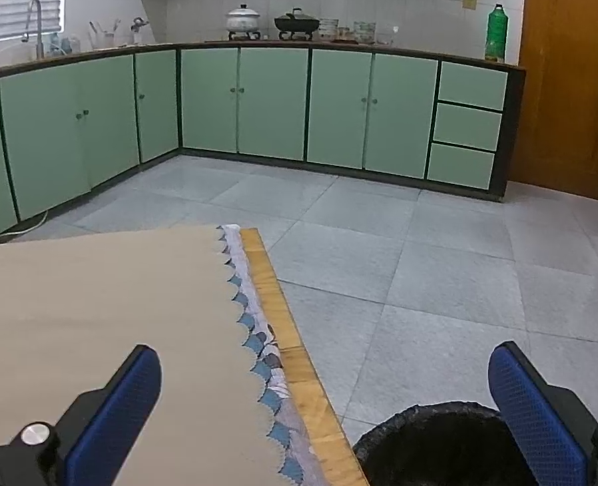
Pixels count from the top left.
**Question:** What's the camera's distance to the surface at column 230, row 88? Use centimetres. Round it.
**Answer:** That's 237 centimetres.

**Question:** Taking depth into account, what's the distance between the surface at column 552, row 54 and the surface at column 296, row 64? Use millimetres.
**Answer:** 1636 millimetres

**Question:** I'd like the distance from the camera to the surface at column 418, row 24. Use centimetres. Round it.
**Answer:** The depth is 226 centimetres.

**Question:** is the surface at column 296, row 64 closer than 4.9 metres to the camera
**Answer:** Yes

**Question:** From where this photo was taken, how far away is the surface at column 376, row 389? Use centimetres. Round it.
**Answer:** Maybe 96 centimetres.

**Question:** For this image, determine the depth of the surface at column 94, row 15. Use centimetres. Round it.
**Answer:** 216 centimetres or so.

